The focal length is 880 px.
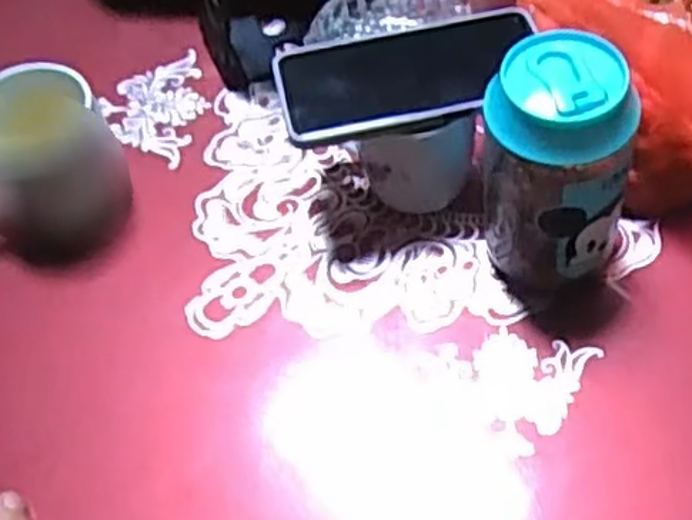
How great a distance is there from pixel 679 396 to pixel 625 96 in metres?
0.179

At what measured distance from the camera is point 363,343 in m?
0.539

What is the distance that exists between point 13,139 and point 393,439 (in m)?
0.303

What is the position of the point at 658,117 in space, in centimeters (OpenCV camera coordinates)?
(19.3, -8.8, 53.4)

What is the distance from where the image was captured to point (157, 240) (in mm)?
615

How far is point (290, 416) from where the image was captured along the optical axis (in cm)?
51.3

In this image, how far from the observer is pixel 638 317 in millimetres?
527

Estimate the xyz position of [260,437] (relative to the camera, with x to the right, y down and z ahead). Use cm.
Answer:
(-4.8, 10.2, 50.7)

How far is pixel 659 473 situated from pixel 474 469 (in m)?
0.105

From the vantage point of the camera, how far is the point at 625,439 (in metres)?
0.484

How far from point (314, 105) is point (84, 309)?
20.3 centimetres

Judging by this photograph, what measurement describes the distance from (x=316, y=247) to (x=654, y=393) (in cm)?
23.7

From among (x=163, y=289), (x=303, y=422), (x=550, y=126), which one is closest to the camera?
(x=550, y=126)

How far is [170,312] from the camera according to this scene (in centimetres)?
57.9

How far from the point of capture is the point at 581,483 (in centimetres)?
47.6

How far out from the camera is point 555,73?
45.5 cm

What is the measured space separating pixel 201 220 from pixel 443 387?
0.210 metres

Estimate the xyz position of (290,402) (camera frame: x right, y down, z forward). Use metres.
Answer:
(-0.032, 0.084, 0.518)

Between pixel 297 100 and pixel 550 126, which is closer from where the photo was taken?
pixel 550 126

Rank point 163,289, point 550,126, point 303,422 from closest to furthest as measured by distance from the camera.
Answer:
point 550,126 < point 303,422 < point 163,289

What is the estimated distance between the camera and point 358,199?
61.1 cm

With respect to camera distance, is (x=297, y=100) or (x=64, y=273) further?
(x=64, y=273)
